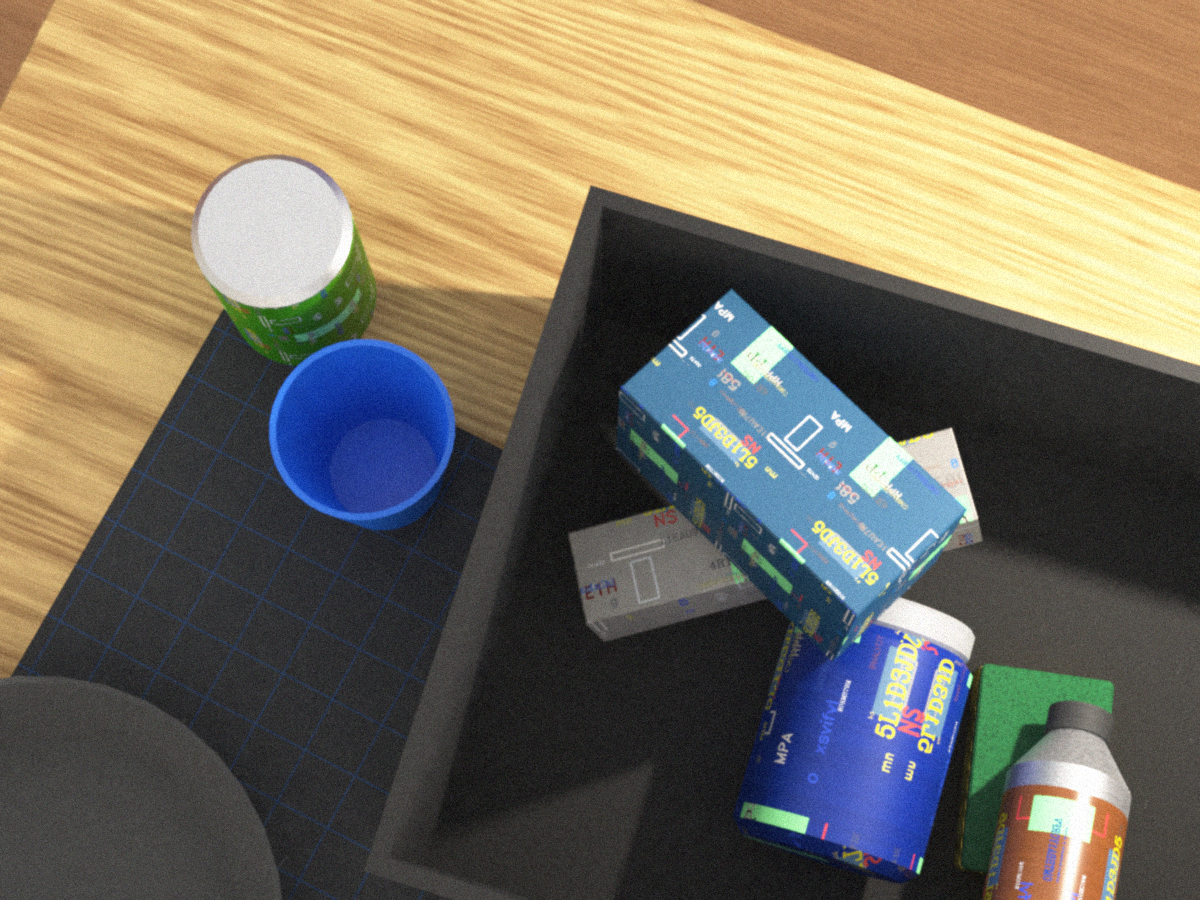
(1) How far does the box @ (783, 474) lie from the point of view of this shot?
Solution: 82.8 cm
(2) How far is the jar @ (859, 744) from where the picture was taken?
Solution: 87.4 cm
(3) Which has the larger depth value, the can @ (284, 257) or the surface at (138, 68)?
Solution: the surface at (138, 68)
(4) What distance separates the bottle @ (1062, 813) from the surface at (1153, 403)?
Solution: 18.4 cm
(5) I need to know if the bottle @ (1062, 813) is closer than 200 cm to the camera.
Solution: yes
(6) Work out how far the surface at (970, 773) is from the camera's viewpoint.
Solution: 93.7 cm
